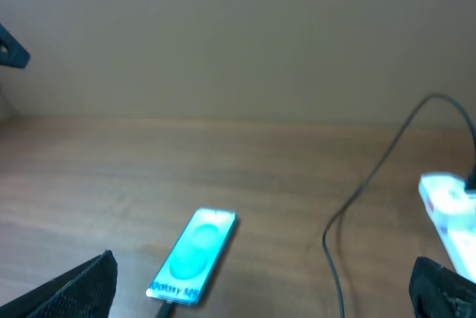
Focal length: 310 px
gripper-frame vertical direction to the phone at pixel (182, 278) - Down.
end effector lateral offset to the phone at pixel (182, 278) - Left 10.1 cm.
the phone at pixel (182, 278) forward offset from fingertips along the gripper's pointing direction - 20.6 cm.
